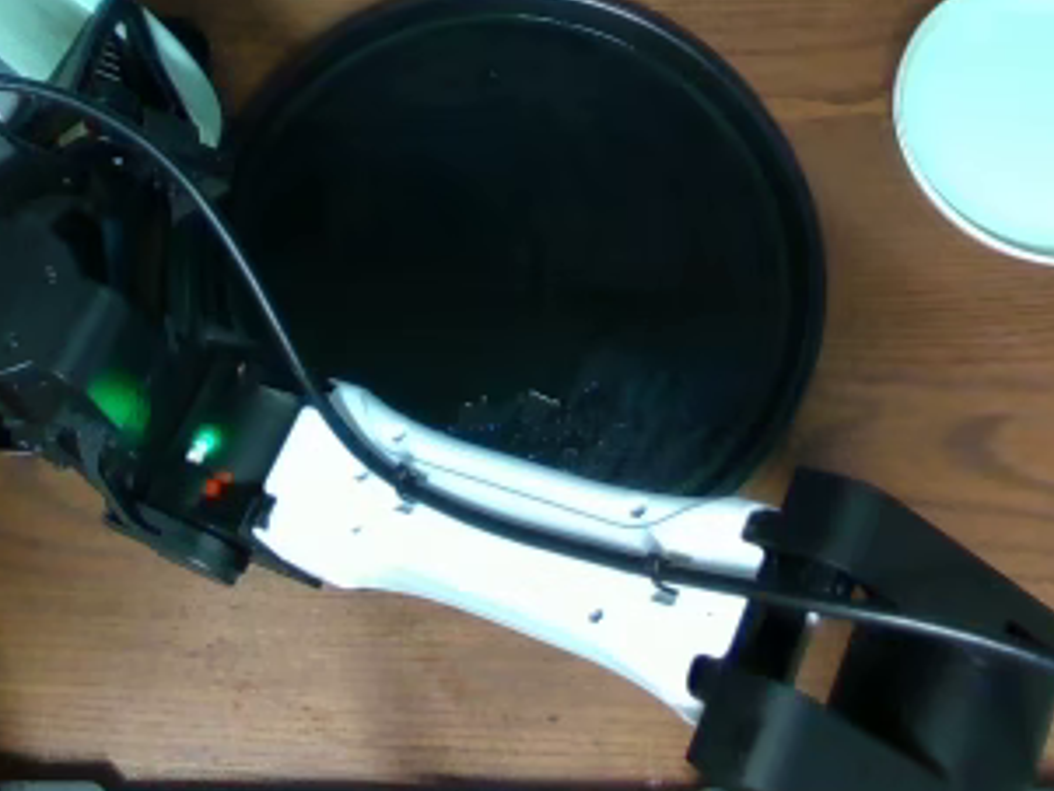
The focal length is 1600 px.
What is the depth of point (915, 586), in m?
0.453
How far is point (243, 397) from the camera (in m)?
0.593
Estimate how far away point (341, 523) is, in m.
0.543
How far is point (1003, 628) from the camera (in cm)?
46.6
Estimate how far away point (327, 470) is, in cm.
55.5
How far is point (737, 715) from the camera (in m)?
0.435
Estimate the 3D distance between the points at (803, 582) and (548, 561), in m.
0.076
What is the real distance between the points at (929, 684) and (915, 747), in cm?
1.9
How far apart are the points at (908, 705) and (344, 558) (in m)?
0.184
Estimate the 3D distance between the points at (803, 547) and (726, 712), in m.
0.051
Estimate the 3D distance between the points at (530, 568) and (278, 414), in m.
0.121
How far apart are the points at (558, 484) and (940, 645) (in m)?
0.120
